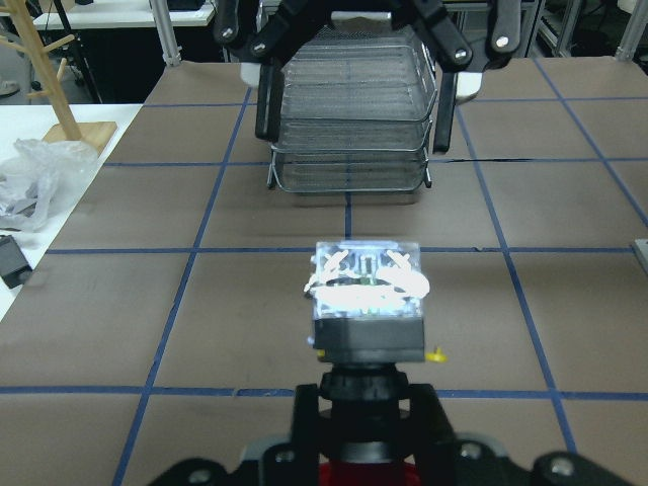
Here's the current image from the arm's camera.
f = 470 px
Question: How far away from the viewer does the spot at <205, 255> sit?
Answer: 28.6 inches

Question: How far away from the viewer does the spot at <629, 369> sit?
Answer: 22.2 inches

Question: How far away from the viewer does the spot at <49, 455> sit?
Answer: 20.1 inches

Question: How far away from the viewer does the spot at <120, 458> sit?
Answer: 19.9 inches

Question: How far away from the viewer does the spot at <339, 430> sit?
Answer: 5.4 inches

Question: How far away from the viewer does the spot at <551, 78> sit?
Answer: 44.4 inches

